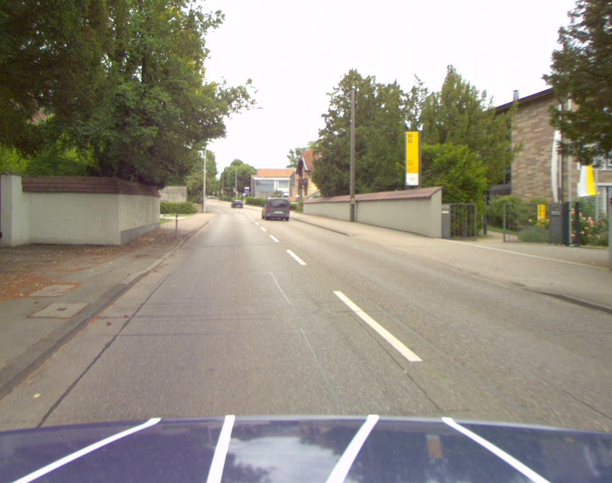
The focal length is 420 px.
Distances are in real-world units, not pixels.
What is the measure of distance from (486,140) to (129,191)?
19.0 meters

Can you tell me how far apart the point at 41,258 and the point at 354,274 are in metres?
8.40

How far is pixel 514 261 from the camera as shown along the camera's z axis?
13009mm

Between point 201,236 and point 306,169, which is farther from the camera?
point 306,169

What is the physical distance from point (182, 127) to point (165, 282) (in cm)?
667

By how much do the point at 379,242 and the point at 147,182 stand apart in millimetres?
9975

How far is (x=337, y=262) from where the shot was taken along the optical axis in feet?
38.1

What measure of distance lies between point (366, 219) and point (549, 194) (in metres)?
11.9

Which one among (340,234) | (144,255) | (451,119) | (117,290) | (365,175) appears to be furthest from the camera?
(365,175)

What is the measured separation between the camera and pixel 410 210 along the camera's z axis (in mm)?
21247

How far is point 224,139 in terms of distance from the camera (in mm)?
17634

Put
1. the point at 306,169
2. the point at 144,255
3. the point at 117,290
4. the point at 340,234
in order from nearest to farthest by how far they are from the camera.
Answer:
1. the point at 117,290
2. the point at 144,255
3. the point at 340,234
4. the point at 306,169

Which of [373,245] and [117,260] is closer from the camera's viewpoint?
[117,260]

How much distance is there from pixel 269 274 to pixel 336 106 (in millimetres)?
34030

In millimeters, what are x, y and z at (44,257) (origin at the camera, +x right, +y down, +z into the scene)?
(-7423, 491, 11010)

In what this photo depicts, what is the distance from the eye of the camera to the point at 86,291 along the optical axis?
7049mm

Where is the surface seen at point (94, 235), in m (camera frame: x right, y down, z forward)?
(-7.13, -0.16, 13.27)

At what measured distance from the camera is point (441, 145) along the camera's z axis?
22.9 meters

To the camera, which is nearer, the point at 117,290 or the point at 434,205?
the point at 117,290

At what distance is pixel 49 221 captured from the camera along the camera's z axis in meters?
12.5

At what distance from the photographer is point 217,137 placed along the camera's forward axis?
15.9 meters

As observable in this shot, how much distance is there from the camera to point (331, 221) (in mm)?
31545

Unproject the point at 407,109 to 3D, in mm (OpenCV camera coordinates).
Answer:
(6034, -8202, 27103)
